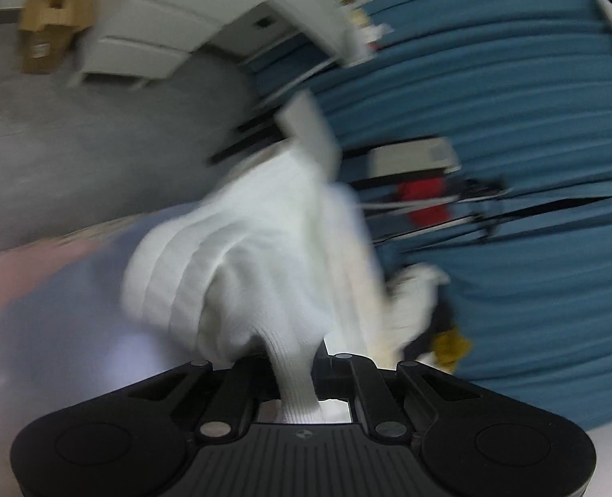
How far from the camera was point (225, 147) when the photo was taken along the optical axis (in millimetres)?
1378

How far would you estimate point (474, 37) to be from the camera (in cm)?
118.9

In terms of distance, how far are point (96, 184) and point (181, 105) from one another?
59.0 cm

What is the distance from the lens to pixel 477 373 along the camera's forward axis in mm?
1598

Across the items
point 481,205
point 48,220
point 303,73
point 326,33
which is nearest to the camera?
point 48,220

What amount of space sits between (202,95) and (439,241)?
1.454m

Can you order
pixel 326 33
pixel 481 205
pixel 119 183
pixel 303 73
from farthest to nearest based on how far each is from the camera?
pixel 303 73, pixel 481 205, pixel 326 33, pixel 119 183

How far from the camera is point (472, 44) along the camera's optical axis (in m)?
1.206

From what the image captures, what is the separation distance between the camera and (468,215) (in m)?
1.257

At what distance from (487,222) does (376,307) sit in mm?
842

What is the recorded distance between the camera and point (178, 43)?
0.759m

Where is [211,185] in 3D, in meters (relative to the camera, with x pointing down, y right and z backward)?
(-0.275, -0.403, -1.246)

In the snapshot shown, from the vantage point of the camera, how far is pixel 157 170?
101.1 centimetres

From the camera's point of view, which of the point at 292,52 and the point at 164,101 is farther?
the point at 292,52

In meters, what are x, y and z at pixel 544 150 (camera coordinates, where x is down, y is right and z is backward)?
(-0.560, 1.271, -1.188)

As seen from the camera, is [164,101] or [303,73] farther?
[303,73]

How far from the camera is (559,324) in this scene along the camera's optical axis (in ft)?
4.266

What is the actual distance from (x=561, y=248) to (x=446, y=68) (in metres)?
1.176

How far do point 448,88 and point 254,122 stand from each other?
105.6 cm

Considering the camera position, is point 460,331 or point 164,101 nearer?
point 164,101

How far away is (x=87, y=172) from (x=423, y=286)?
145.8 cm

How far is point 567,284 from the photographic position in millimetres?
1251

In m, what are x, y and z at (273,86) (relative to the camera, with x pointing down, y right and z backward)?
(-0.991, -0.198, -1.653)
